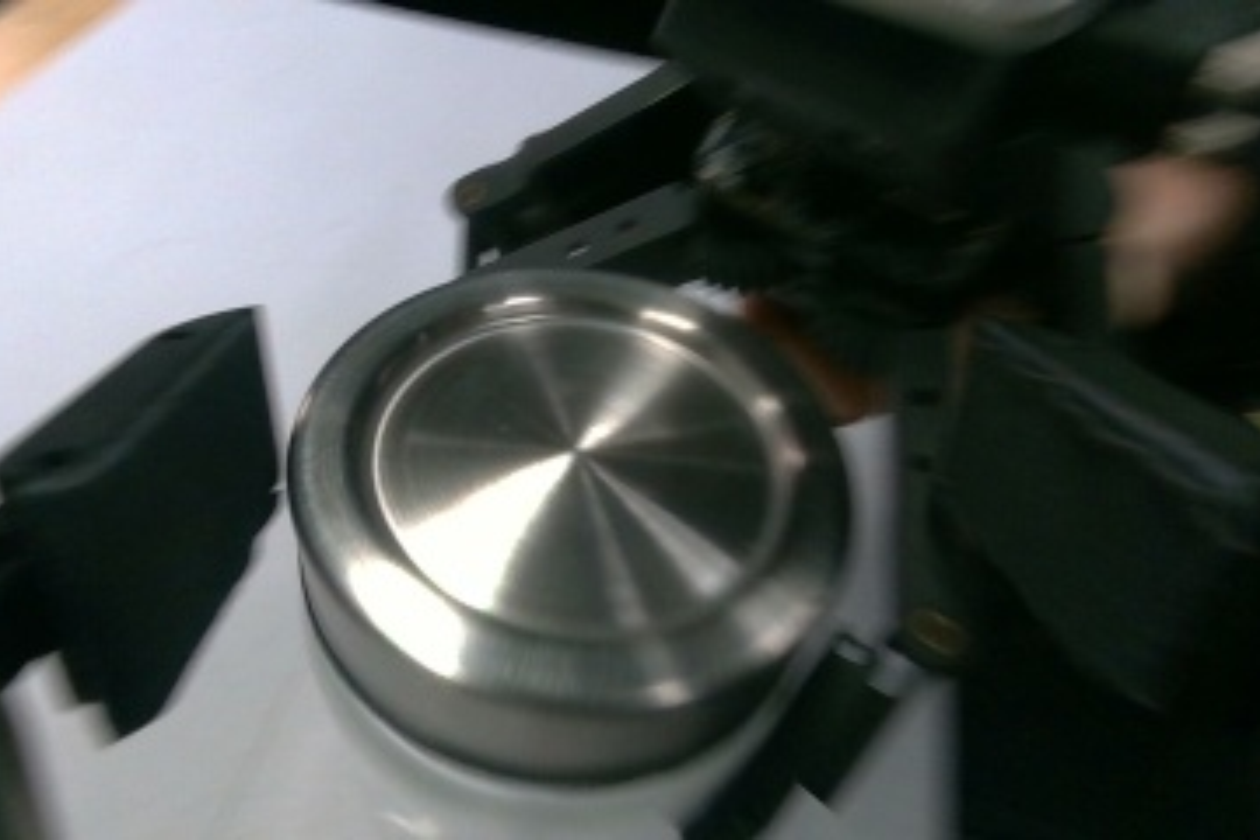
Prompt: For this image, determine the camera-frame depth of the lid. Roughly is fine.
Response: That's 0.10 meters.

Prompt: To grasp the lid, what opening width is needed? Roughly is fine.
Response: 0.07 meters

